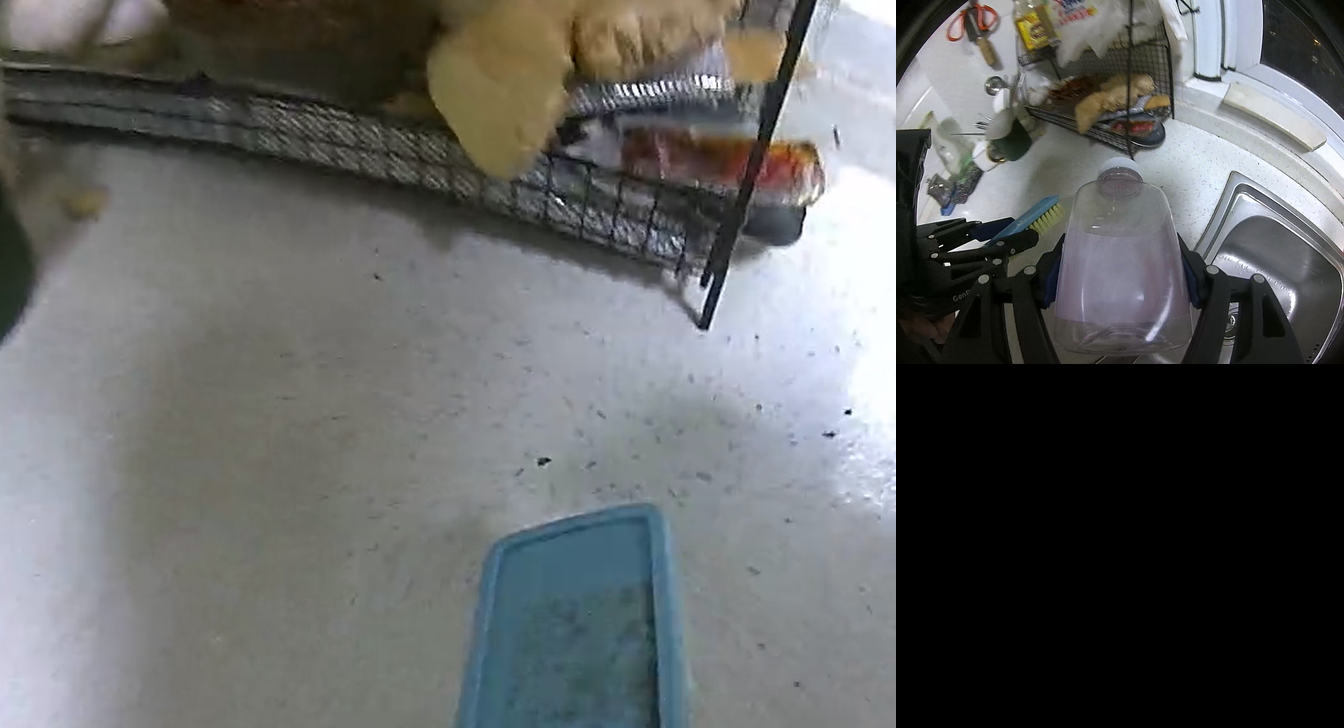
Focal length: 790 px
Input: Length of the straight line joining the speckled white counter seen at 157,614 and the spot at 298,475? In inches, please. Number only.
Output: 2.4
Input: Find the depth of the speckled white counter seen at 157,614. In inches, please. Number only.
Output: 8.5
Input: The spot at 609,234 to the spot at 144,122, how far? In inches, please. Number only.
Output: 7.3
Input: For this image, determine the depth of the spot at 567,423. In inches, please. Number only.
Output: 9.9
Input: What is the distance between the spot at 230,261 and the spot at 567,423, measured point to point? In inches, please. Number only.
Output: 5.7
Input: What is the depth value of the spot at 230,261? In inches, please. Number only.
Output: 11.7
